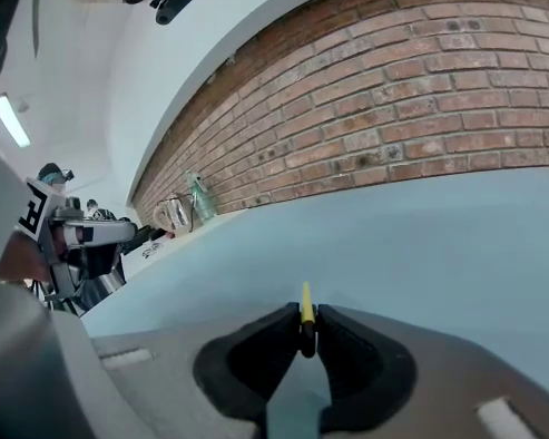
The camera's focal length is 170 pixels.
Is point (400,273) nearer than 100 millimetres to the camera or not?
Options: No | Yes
No

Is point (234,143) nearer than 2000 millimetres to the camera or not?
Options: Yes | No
Yes

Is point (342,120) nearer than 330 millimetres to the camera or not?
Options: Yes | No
No

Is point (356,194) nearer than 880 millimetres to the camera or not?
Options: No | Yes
Yes

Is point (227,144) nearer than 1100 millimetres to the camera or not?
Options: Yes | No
Yes

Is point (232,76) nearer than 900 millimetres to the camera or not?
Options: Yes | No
Yes

